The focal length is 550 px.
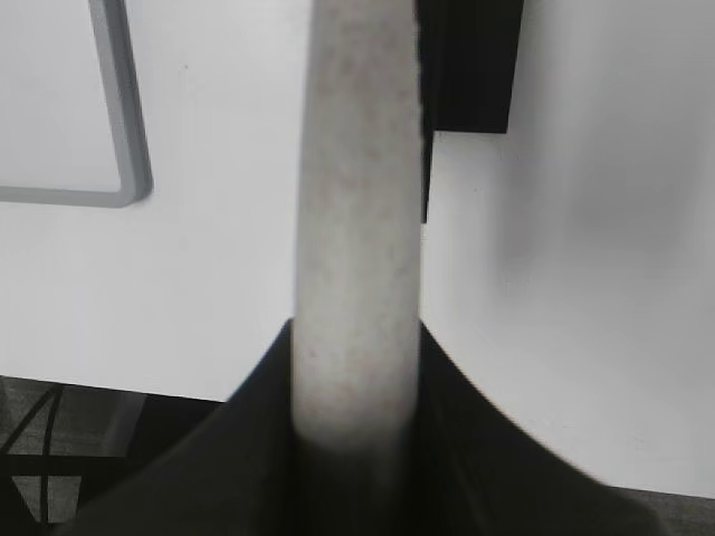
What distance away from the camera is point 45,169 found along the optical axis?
262 mm

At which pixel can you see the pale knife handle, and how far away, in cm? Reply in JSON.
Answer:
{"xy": [359, 223], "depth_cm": 6.5}

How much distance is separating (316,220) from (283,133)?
18.5 centimetres

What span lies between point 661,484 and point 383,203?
31.0 centimetres

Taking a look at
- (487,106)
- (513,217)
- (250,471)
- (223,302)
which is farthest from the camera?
(223,302)

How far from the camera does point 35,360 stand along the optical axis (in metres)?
0.320

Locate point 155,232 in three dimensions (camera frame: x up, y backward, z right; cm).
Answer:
(0.7, -27.4, -10.1)

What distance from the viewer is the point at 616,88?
217 mm

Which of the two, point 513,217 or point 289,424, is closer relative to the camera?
point 289,424

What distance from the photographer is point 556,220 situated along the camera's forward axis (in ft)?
0.797

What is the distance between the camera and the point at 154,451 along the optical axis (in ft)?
1.843

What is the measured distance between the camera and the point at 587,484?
6.4 cm

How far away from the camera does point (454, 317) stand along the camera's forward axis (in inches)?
10.66

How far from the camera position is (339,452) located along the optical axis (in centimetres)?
7.1

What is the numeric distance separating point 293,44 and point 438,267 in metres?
0.119

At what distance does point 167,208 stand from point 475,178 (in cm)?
14.7

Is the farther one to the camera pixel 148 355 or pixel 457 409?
pixel 148 355

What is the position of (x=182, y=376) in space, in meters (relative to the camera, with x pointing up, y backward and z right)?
(-0.073, -0.310, -0.100)
